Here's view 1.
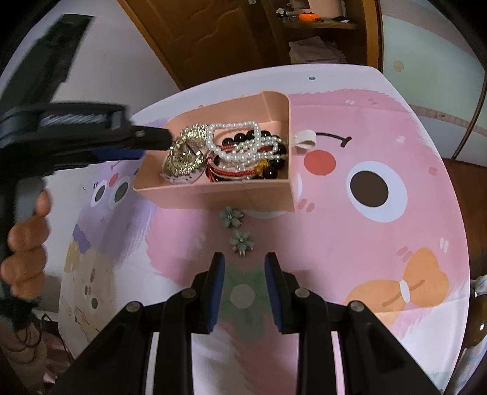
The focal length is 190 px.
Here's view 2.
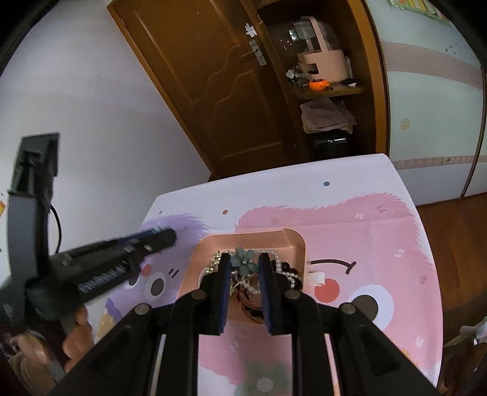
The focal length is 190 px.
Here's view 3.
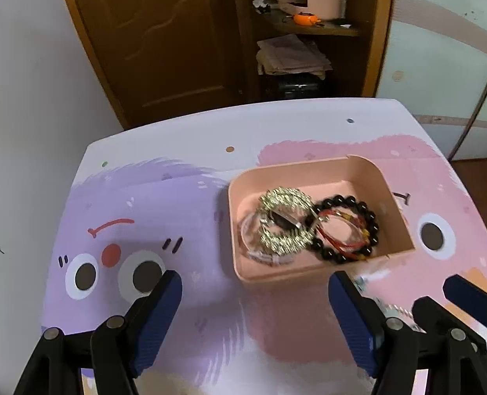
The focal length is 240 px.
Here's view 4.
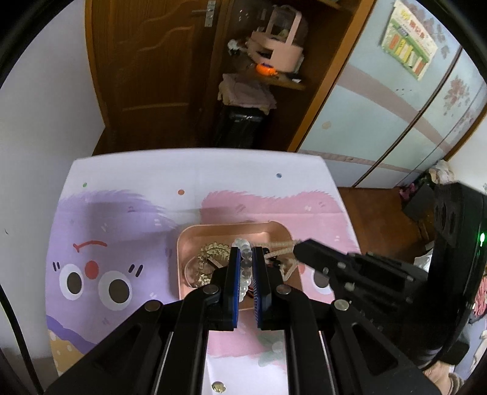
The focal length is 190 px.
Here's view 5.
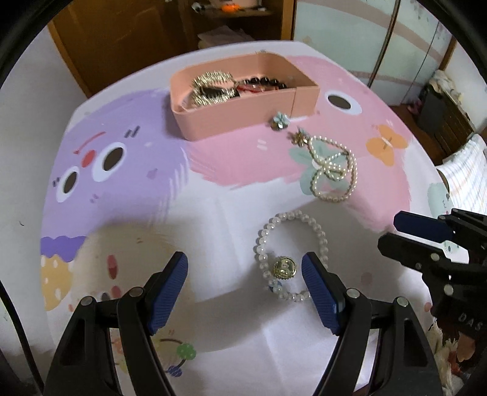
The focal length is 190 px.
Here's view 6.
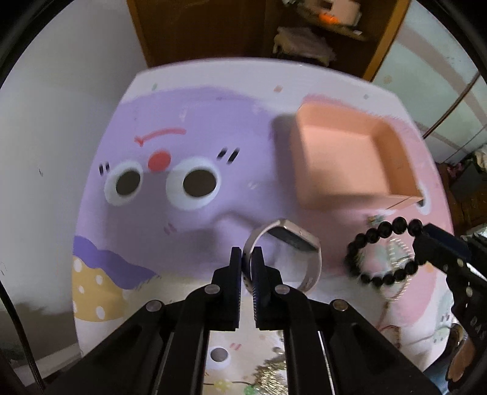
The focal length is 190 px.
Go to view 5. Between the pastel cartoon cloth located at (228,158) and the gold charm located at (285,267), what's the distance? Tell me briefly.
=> ~126 mm
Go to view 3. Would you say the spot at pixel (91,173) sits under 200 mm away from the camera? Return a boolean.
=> false
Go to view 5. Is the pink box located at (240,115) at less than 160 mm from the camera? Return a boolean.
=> false
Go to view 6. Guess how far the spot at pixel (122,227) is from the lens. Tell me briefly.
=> Looks like 197 mm.
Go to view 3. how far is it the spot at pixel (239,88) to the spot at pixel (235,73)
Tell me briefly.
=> Around 107 mm.
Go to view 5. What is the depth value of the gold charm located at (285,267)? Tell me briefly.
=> 151 mm.
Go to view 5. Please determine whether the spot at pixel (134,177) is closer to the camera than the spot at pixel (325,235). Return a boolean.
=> false
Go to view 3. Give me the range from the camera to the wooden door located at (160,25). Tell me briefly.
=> I'd say 993 mm.
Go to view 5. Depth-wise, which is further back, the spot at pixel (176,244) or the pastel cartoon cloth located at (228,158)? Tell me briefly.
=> That would be the pastel cartoon cloth located at (228,158).
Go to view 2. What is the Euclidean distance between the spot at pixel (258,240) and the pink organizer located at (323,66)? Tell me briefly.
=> Looks like 736 mm.
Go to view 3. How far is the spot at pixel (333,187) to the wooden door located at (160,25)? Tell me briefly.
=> approx 1277 mm
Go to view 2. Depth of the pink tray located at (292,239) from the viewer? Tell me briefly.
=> Estimated at 259 mm.
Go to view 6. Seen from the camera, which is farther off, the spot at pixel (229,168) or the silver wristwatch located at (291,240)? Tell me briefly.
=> The spot at pixel (229,168), it's more distant.
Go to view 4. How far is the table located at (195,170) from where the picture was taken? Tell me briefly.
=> Looks like 374 mm.
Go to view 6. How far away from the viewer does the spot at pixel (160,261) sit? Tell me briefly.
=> Somewhere near 185 mm.
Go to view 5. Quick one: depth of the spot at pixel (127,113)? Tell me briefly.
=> The camera is 253 mm from the spot at pixel (127,113).
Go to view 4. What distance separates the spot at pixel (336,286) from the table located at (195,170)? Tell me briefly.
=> Straight line: 339 mm.
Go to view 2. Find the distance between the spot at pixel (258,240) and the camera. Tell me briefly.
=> Looks like 279 mm.
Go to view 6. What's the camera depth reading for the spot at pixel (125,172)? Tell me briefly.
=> It's roughly 223 mm from the lens.
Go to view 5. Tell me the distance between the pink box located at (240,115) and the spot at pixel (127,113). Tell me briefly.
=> It comes to 211 mm.
